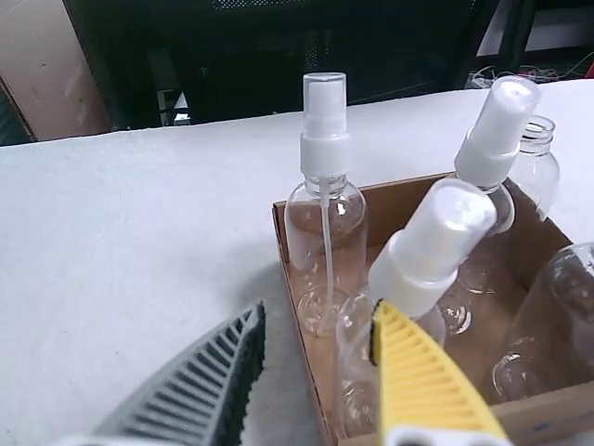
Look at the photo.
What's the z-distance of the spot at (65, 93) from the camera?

47.1 inches

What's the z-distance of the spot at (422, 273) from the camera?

5.0 inches

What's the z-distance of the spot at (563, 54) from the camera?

88.6 inches

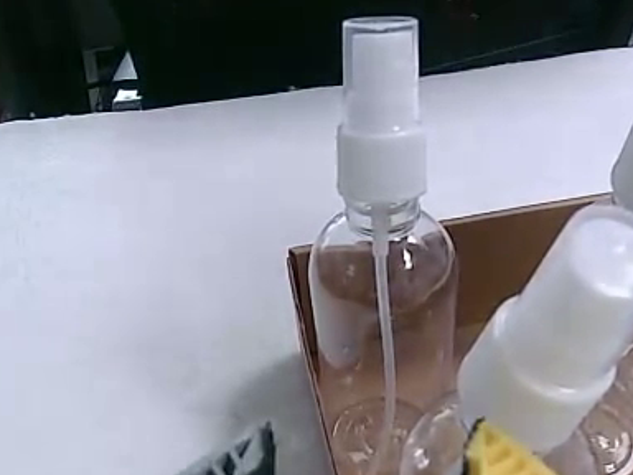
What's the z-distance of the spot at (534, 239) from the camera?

11.5 inches

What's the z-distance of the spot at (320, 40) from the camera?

25.2 inches

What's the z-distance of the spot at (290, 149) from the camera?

17.4 inches

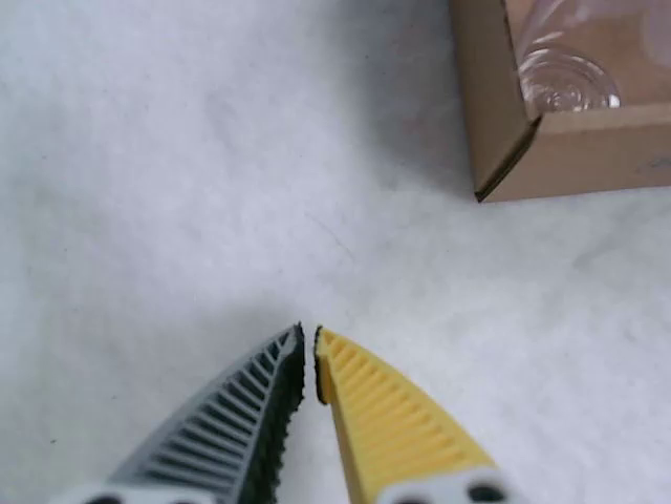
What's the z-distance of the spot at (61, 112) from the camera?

6.9 inches

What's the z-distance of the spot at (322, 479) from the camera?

5.9 inches

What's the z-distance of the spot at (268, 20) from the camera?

7.0 inches

